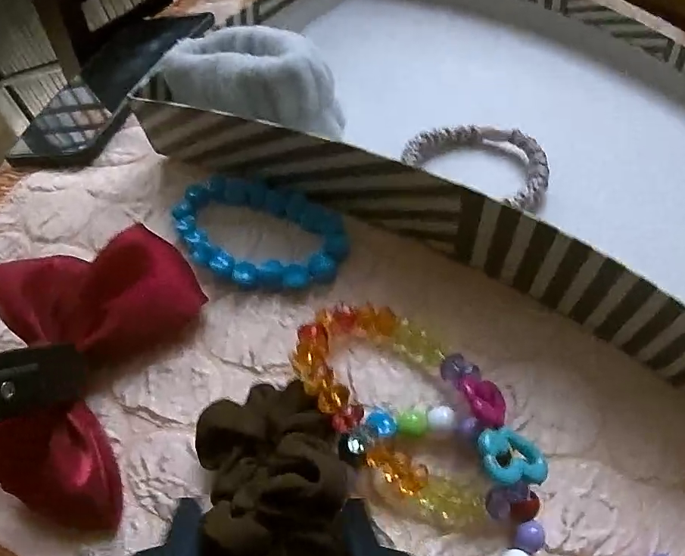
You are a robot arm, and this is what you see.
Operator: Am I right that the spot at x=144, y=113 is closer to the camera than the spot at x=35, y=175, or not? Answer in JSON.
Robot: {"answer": true}
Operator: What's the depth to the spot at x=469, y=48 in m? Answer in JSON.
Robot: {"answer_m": 0.241}
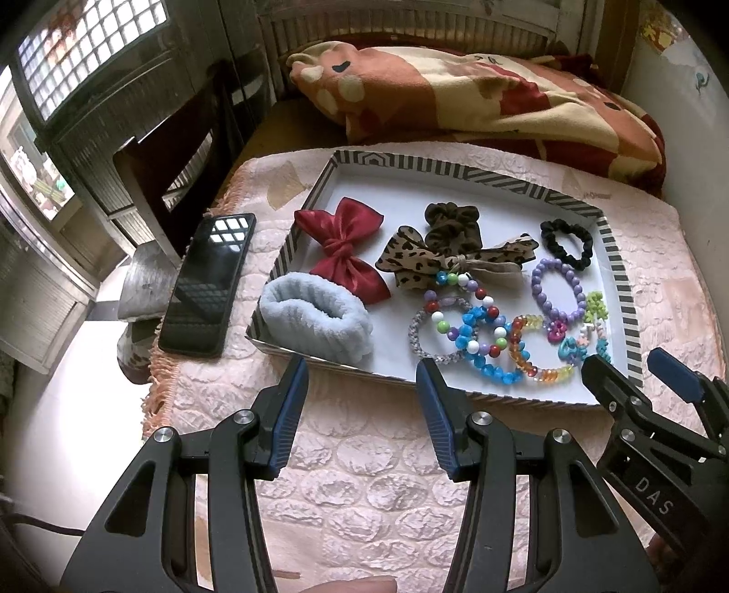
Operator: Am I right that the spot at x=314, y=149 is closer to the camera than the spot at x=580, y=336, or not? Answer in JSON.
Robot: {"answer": false}
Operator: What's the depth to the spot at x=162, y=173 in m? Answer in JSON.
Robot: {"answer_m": 0.282}
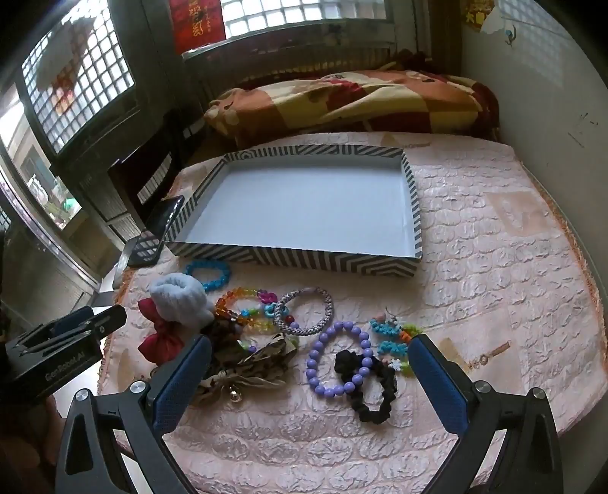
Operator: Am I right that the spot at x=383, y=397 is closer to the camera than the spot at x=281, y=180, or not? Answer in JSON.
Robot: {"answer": true}
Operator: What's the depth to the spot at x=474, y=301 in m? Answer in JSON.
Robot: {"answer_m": 0.206}
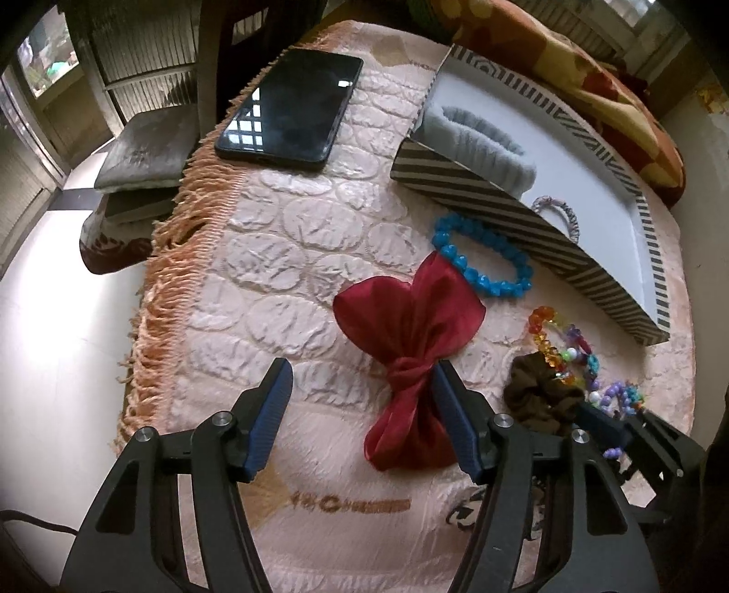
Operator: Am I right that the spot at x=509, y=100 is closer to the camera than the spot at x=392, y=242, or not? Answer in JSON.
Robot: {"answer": false}
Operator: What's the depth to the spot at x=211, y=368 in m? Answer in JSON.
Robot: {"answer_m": 0.114}
